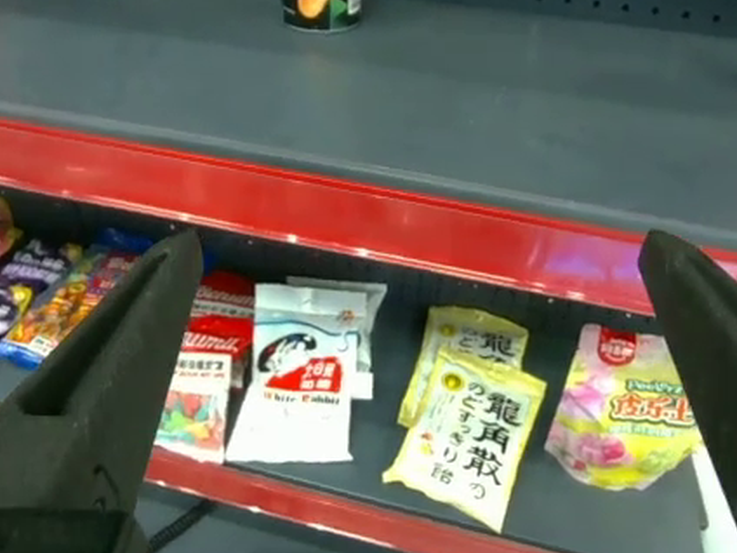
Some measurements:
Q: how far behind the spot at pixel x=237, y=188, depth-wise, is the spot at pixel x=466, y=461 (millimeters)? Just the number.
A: 293
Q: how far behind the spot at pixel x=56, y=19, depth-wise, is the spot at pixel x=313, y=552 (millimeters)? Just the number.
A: 497
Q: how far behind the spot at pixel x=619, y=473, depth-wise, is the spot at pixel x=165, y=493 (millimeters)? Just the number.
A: 399
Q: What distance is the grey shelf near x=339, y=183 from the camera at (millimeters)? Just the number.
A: 307
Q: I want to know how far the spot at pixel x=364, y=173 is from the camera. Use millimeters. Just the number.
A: 308
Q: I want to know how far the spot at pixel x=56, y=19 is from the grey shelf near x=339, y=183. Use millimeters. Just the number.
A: 322
